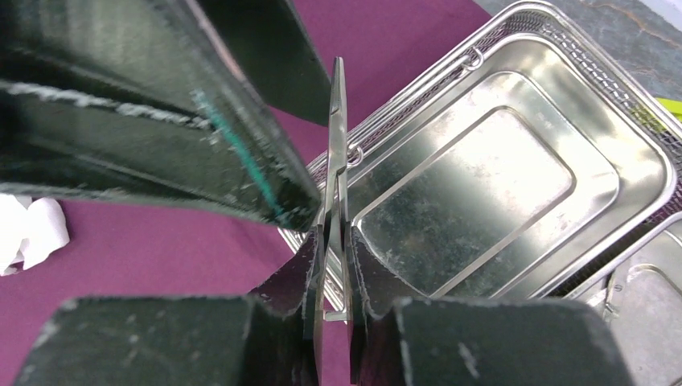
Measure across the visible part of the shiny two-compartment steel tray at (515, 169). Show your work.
Physical span ≈ 16.9 cm
Edge pixels: (420, 76), (574, 272)
Span in the image = sqrt((574 - 420)^2 + (272 - 76)^2) = 249 px
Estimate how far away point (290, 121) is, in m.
0.325
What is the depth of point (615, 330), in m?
0.263
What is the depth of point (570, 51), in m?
0.240
